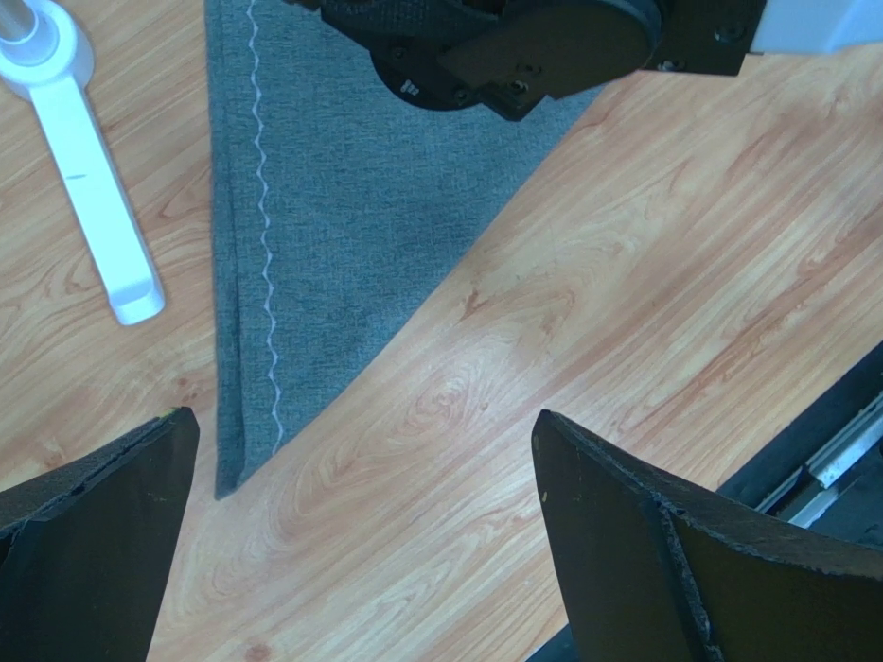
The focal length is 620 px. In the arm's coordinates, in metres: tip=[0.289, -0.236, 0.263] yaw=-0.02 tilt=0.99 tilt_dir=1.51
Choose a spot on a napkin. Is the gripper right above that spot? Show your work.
Napkin: at (322, 199)
Spot straight below the gripper: (341, 420)
Gap right in the image ~ -0.015 m
Gap up in the image ~ 0.146 m
Image right, in the arm's axes = (cos(yaw), sin(yaw)) = (cos(-0.02), sin(-0.02)) = (1.000, -0.020)
Image up, in the arm's axes = (-sin(yaw), cos(yaw)) = (0.020, 1.000)
Move = gap right * image right + gap up * image up = -0.015 * (1.000, -0.020) + 0.146 * (0.020, 1.000) = (-0.012, 0.146) m
Goal = tip + move = (0.289, -0.236) + (-0.012, 0.146) = (0.277, -0.090) m
Length of the move = sqrt((-0.012)**2 + 0.146**2) = 0.146 m
Lined up (within 0.02 m)? 0.146 >= 0.02, so no
